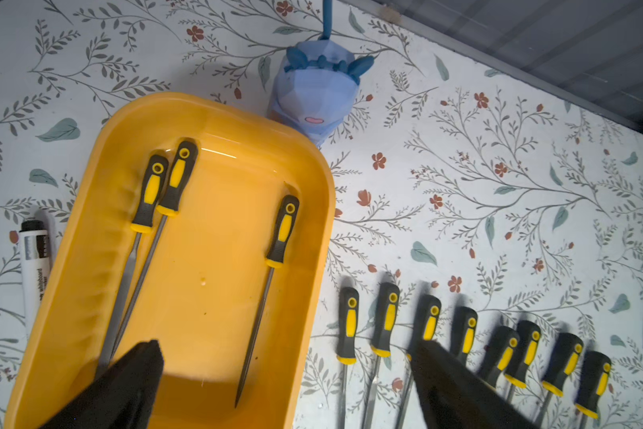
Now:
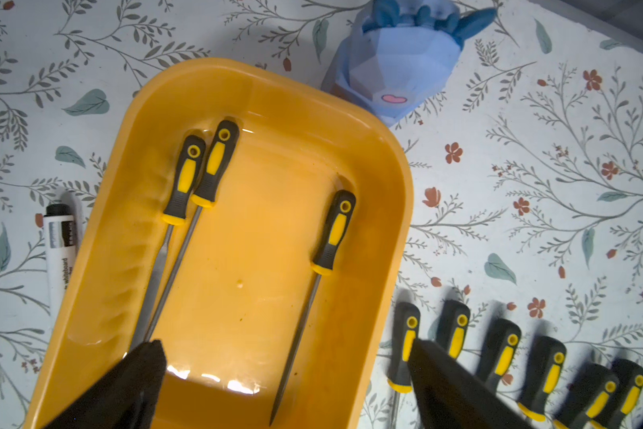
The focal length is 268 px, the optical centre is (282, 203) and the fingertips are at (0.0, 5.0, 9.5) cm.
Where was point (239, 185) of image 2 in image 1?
[199, 195]
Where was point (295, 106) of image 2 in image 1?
[243, 128]
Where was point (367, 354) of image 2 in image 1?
[303, 333]
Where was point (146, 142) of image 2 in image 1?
[114, 162]
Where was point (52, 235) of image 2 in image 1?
[27, 248]
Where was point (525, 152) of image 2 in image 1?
[435, 158]
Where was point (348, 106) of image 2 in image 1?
[282, 127]
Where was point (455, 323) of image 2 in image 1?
[387, 301]
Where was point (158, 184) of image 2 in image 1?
[126, 197]
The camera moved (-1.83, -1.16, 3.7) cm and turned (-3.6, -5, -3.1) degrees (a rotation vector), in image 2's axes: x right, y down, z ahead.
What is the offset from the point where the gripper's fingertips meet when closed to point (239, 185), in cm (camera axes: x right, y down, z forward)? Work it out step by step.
Same point in image 1: (199, 195)
Lens distortion: small
With the camera's turn undone = (199, 195) rotated by (3.6, 5, 3.1) degrees = (225, 175)
Disparity in x = 225 - 239 = -14 px
Pixels from centre = 225 - 282 = -57 px
Depth = (focal length * move right - pixels from centre * move ahead) / disparity = (268 * (-1.83) - (-57) * 3.7) / (-14) = (-490.44 - (-210.9)) / (-14) = -279.54 / (-14) = 20.0 cm
Right of the camera = (x - centre x) * depth / focal length = (239 - 282) * 20.0 / 268 = -3.2 cm
Down from the camera = (y - centre y) * depth / focal length = (185 - 203) * 20.0 / 268 = -1.3 cm
From the fingertips = (right, down, depth) - fingertips = (-3.2, -1.3, 20.0) - (0.0, 5.0, 9.5) = (-3.2, -6.3, 10.5) cm
Between the fingers? no
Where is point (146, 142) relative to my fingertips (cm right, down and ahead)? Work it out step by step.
Same point in image 1: (114, 162)
Lens distortion: small
With the camera's turn undone = (114, 162) rotated by (3.6, 5, 3.1) degrees = (146, 139)
Disparity in y = 139 - 142 = -3 px, too small to triangulate
Depth ~ 15.7 cm
Right of the camera ~ -8.0 cm
Down from the camera ~ -3.3 cm
From the fingertips = (right, down, depth) - fingertips = (-8.0, -3.3, 15.7) - (0.0, 5.0, 9.5) = (-8.0, -8.3, 6.2) cm
Between the fingers? no
